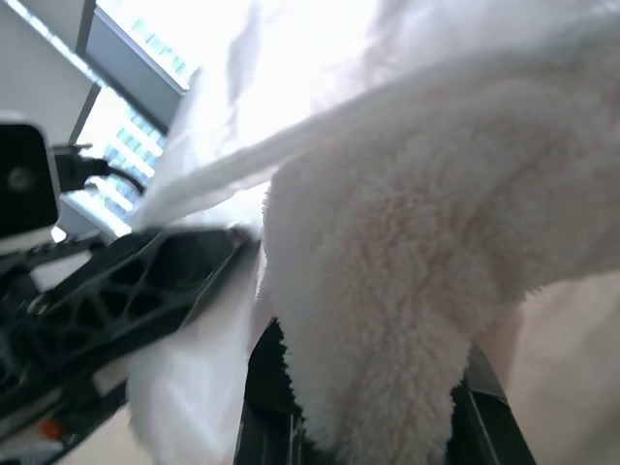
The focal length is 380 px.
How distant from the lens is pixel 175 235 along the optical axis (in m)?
0.111

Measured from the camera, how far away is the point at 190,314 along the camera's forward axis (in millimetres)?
109

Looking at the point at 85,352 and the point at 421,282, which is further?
the point at 85,352

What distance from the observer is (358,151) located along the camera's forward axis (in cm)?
6.4

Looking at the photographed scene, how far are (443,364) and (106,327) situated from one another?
87 mm

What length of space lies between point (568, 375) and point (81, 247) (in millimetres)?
158

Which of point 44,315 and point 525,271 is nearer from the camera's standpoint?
point 525,271

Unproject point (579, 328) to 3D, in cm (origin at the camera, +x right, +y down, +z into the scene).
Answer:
(8.8, 3.1, 12.2)

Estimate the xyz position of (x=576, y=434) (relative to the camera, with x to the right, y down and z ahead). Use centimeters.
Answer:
(8.9, 6.6, 12.5)

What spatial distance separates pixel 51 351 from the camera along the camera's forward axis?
98 millimetres

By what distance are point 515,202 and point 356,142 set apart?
27mm

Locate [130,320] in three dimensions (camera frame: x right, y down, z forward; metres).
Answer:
(-0.047, 0.023, 0.102)

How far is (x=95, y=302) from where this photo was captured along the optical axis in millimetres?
101

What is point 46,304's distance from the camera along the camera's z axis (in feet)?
0.330

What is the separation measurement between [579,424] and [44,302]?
0.168 m

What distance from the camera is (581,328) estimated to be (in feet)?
0.400

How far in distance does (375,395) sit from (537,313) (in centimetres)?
9.6

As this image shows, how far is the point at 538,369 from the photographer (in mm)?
121

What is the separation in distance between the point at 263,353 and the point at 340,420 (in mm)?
16

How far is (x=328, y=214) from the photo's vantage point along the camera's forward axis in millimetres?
61

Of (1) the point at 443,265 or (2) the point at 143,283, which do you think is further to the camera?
(2) the point at 143,283
